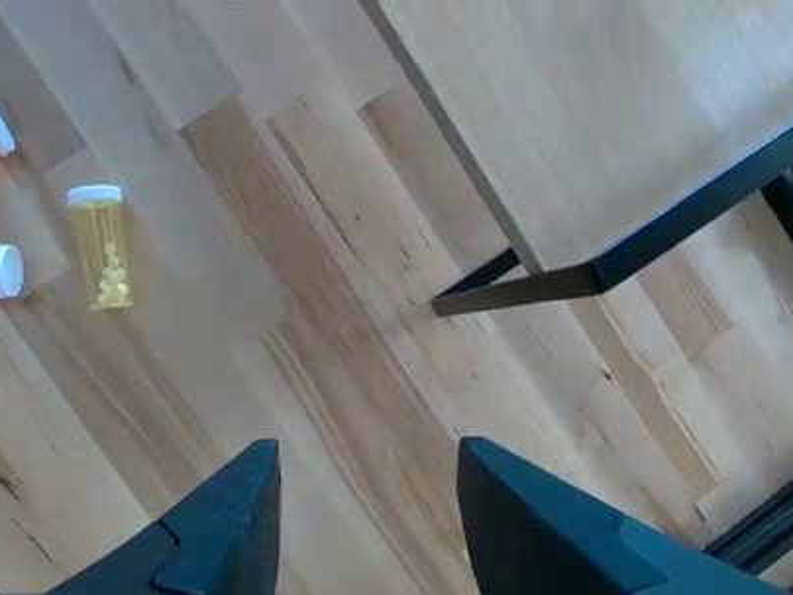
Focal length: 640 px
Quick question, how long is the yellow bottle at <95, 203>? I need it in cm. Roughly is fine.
I'd put the yellow bottle at <95, 203> at 7 cm.
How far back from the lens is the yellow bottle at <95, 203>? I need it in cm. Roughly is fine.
34 cm from the camera.
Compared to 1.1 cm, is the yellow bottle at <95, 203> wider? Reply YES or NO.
YES
